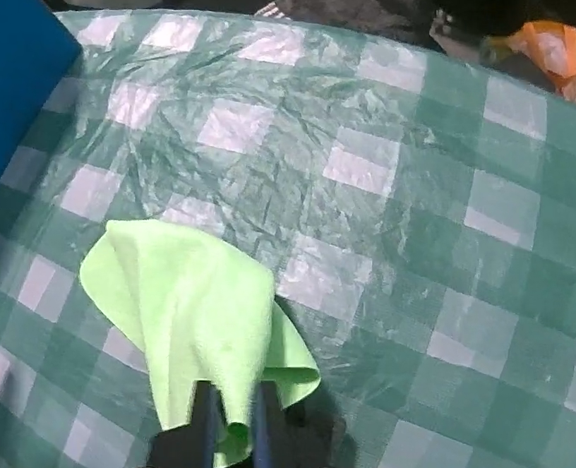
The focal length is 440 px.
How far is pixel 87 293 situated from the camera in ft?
0.672

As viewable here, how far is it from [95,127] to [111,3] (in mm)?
912

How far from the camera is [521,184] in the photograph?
0.189m

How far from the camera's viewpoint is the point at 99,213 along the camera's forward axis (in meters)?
0.221

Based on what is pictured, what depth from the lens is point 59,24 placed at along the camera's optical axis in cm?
24.6

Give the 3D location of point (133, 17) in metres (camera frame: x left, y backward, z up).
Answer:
(0.104, -0.272, 0.160)

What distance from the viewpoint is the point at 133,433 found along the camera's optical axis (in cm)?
17.8

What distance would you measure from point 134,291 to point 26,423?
0.106m

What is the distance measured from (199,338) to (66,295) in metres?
0.109

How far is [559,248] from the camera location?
0.176 metres

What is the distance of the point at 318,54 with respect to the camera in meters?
0.231

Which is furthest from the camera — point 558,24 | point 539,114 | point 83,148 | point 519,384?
point 558,24

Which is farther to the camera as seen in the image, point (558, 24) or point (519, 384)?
point (558, 24)

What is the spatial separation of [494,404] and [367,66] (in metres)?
0.178

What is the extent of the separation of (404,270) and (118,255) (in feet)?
0.419

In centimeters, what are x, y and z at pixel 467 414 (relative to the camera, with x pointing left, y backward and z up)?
(-7.7, -16.0, -7.2)

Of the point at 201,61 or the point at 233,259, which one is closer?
the point at 233,259

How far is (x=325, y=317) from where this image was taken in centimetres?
18.4

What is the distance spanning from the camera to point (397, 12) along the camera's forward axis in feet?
1.479

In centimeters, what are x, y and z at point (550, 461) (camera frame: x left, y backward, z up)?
(-11.8, -14.5, -9.2)

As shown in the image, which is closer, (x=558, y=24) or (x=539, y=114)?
(x=539, y=114)

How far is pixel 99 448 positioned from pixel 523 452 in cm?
19.6

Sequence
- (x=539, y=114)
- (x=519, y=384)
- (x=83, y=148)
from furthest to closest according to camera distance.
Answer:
(x=83, y=148)
(x=539, y=114)
(x=519, y=384)
